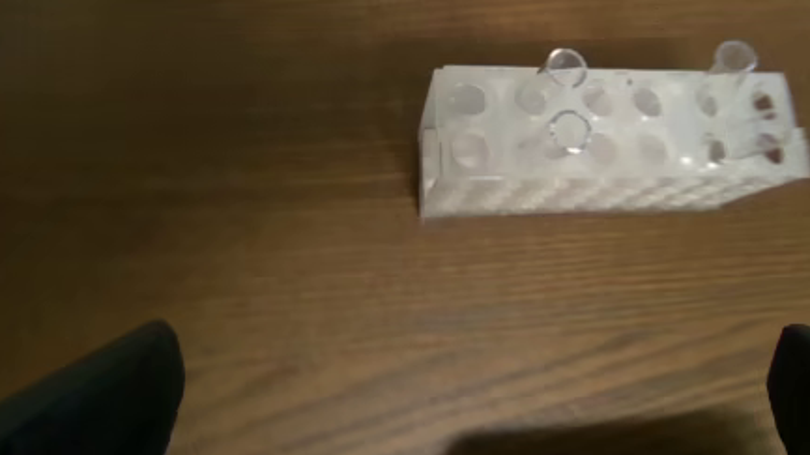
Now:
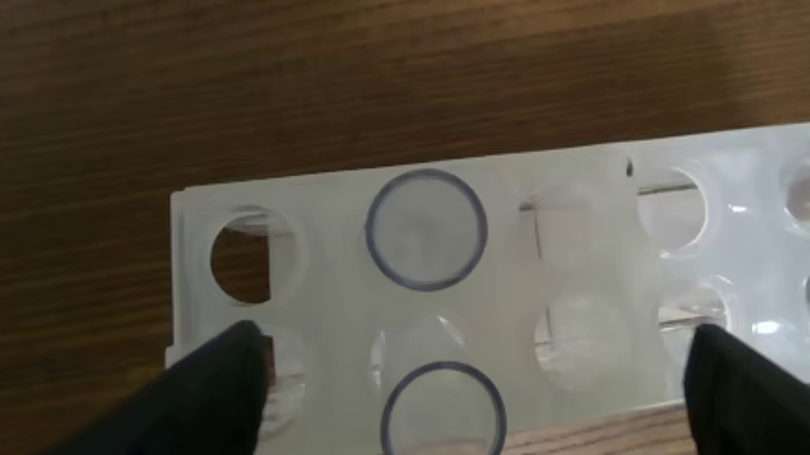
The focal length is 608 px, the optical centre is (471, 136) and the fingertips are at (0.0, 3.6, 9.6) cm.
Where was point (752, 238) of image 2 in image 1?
[683, 120]
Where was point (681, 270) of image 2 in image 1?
[652, 129]
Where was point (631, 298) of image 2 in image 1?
[629, 138]
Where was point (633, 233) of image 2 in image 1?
[630, 109]
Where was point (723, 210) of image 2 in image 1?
[670, 106]
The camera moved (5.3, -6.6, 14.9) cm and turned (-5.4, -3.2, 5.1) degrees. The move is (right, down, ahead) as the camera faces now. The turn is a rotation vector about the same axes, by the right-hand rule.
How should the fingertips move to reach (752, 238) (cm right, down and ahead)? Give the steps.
In image 1: (683, 120)
Lens distortion: small
Without the rotation = (683, 120) rotated by (5.4, 3.2, -5.1) degrees = (719, 40)
Shift in y = 40 - 238 = -198 px
Pixels from centre = 40 - 136 = -96 px
Depth = (focal length * move down - pixels from centre * move ahead) / shift = (608 * (-6.6) - (-96) * 14.9) / (-198) = (-4012.8 - (-1430.4)) / (-198) = -2582.4 / (-198) = 13.0 cm
Right of the camera = (x - centre x) * depth / focal length = (752 - 471) * 13.0 / 608 = 6.0 cm
Down from the camera = (y - centre y) * depth / focal length = (238 - 136) * 13.0 / 608 = 2.2 cm
Offset = (right, down, depth) - fingertips = (6.0, 2.2, 13.0) - (0.0, 3.6, 9.6) = (6.0, -1.4, 3.4) cm
Would the fingertips close on that exact spot? no
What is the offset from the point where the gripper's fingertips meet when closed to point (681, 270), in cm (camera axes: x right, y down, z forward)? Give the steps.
In image 1: (652, 129)
Lens distortion: small
Without the rotation = (652, 129) rotated by (5.4, 3.2, -5.1) degrees = (687, 53)
Shift in y = 53 - 270 = -217 px
Pixels from centre = 53 - 136 = -83 px
Depth = (focal length * move down - pixels from centre * move ahead) / shift = (608 * (-6.6) - (-83) * 14.9) / (-217) = (-4012.8 - (-1236.7)) / (-217) = -2776.1 / (-217) = 12.8 cm
Right of the camera = (x - centre x) * depth / focal length = (681 - 471) * 12.8 / 608 = 4.4 cm
Down from the camera = (y - centre y) * depth / focal length = (270 - 136) * 12.8 / 608 = 2.8 cm
Offset = (right, down, depth) - fingertips = (4.4, 2.8, 12.8) - (0.0, 3.6, 9.6) = (4.4, -0.8, 3.2) cm
Would the fingertips close on that exact spot? no
